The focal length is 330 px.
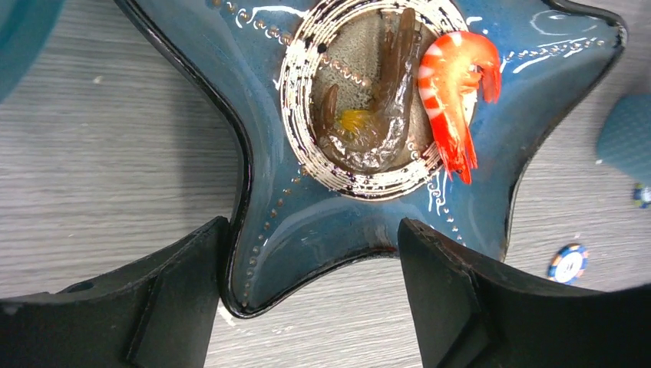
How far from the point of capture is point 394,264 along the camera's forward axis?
209 mm

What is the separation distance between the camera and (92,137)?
5.28 inches

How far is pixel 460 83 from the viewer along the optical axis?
6.19 inches

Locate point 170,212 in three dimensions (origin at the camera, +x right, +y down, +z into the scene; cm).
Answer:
(-7.2, 1.3, 15.3)

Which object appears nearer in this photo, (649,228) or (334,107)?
(334,107)

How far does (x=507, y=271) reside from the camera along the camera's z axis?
0.087 metres

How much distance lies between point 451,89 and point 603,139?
0.155 m

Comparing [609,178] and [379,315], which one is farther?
[609,178]

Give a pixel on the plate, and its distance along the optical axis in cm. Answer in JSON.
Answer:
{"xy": [307, 231], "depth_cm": 15.5}

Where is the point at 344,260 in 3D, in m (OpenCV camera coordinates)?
(0.009, 0.037, 0.165)

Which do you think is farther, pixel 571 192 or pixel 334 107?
pixel 571 192

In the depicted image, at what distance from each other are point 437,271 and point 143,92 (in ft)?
0.431

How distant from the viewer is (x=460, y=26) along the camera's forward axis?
15.6 centimetres

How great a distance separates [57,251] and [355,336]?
17.0cm

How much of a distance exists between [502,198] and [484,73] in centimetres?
6.7

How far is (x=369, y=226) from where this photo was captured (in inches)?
6.62

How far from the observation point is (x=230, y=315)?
0.181 metres

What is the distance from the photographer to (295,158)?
0.147m
